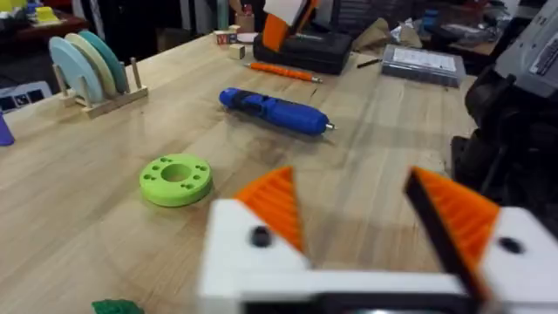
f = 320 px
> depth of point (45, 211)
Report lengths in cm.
I'd say 36.6cm.
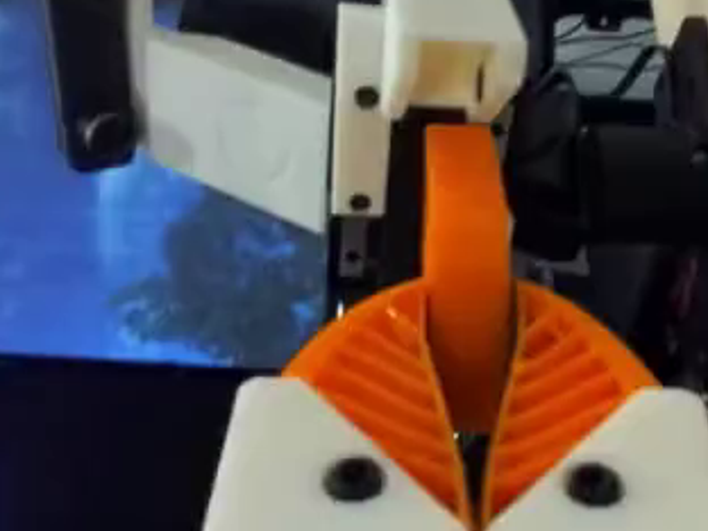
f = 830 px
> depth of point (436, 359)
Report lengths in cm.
I'd say 18.0cm.
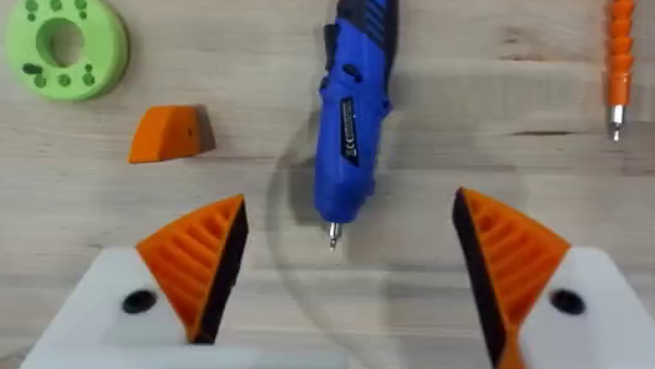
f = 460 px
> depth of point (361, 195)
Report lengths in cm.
I'd say 34.5cm.
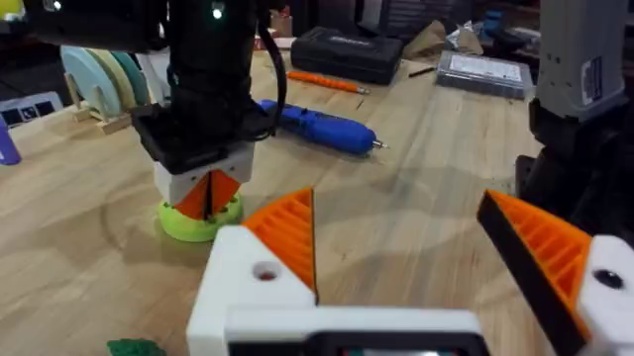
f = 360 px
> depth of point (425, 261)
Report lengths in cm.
I'd say 38.1cm.
